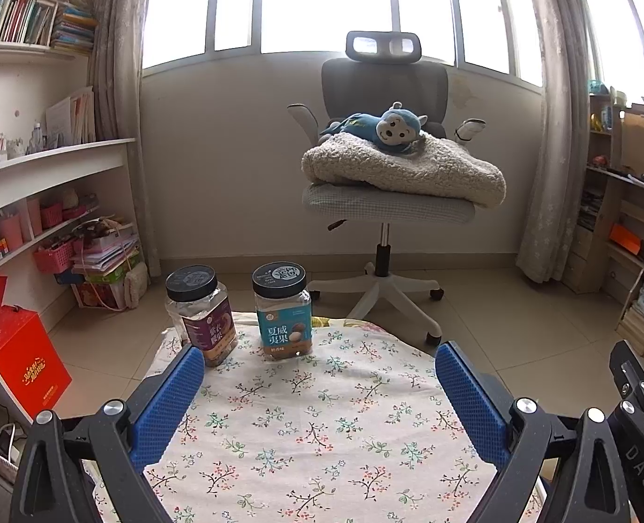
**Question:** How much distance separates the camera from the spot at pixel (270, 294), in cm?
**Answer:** About 45.6 cm.

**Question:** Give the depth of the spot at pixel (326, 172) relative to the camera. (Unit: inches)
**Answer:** About 28.3 in.

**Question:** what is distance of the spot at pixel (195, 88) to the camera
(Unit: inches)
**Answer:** About 41.9 in.

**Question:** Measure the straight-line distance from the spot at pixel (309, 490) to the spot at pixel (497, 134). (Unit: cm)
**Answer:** About 160.9 cm.

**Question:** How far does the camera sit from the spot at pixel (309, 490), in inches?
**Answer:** About 11.0 in.

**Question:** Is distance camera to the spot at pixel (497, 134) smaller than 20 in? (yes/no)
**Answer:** No.

